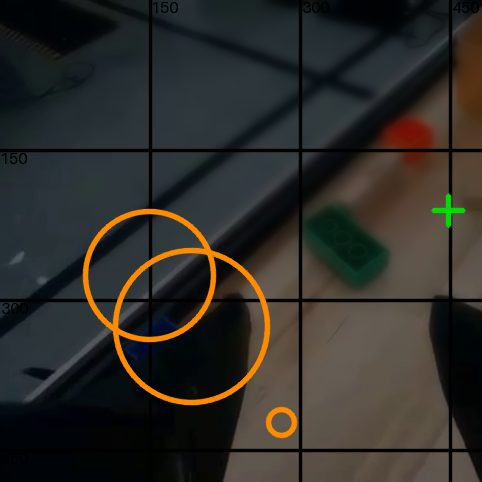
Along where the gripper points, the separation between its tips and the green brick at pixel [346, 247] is 19 centimeters.
